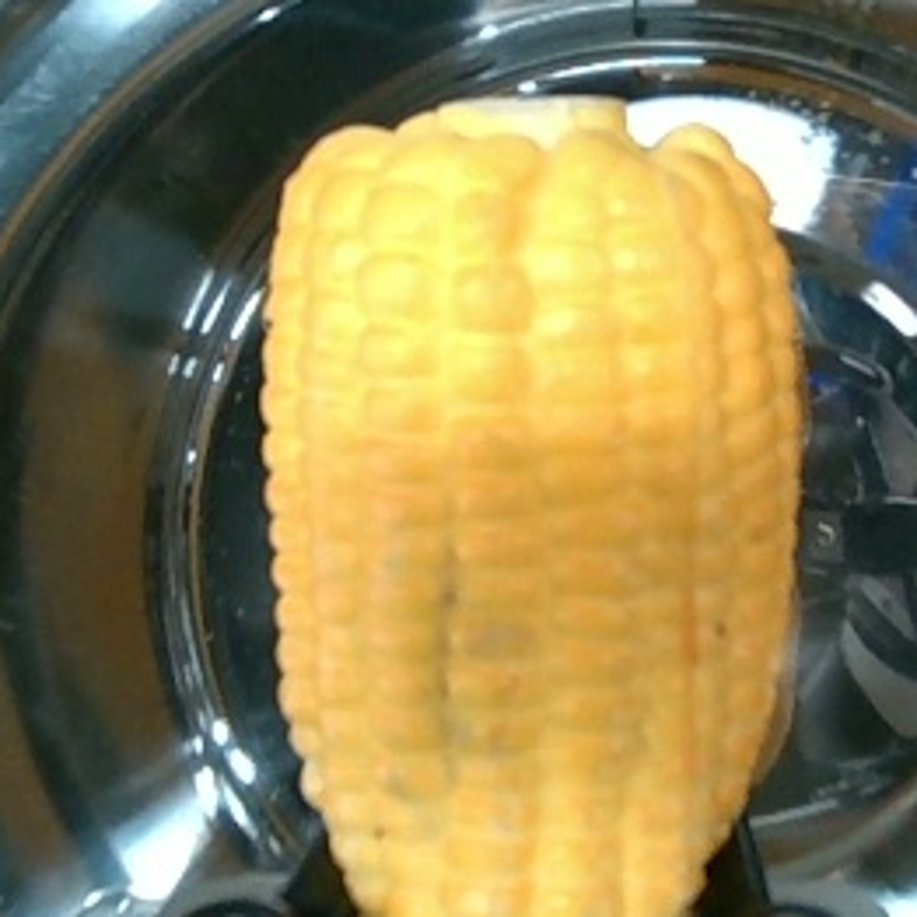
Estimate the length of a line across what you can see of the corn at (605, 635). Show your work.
True size: about 4.5 cm
Endpoints: (281, 635), (785, 635)
Size in the image = 785 - 281 = 504 px
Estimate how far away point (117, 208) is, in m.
0.197
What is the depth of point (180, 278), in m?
0.217
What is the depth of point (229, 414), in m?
0.236
